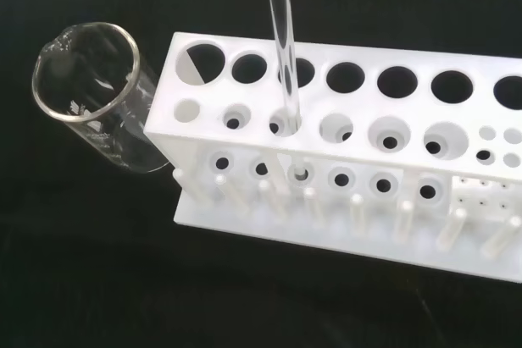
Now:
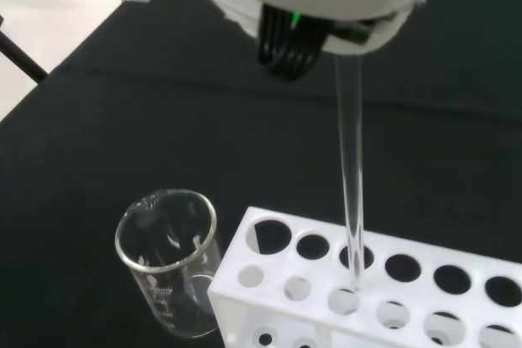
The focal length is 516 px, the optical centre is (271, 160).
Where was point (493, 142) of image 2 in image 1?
out of view
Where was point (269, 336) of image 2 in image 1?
[226, 160]
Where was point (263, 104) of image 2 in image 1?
out of view
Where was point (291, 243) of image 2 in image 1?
[225, 68]
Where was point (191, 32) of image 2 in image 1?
out of view
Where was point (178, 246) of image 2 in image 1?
[110, 87]
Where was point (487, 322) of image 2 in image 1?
[433, 122]
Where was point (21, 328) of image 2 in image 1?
out of view
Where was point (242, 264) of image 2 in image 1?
[176, 99]
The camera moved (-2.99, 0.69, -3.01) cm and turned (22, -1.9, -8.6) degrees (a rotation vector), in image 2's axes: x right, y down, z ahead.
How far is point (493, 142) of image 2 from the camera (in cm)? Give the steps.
In image 1: out of view, so can't triangulate
Estimated depth: about 50.7 cm
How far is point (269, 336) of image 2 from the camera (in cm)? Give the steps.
In image 1: (226, 160)
Lens distortion: small
With the camera's turn undone = (226, 160) rotated by (-22, 1.9, 8.6) degrees = (225, 361)
Parallax in x = 225 - 269 = -44 px
Pixels from centre = 225 - 271 = -46 px
Depth = (focal length * move right - pixels from centre * move ahead) / parallax = (516 * (-2.99) - (-46) * (-3.01)) / (-44) = (-1542.84 - 138.46) / (-44) = -1681.3 / (-44) = 38.2 cm
